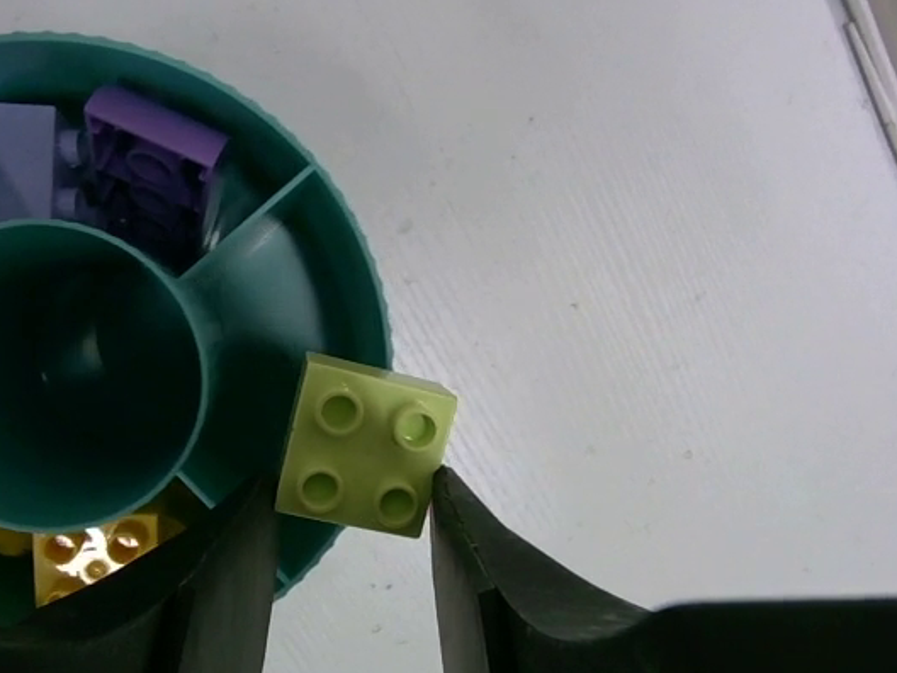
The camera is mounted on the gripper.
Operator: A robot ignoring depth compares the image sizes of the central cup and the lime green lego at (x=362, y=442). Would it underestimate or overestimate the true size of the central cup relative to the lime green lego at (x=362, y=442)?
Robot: Underestimate
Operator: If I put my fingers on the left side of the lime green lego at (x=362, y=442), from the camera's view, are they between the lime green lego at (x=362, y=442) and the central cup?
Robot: Yes
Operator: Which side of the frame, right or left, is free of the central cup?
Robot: Right
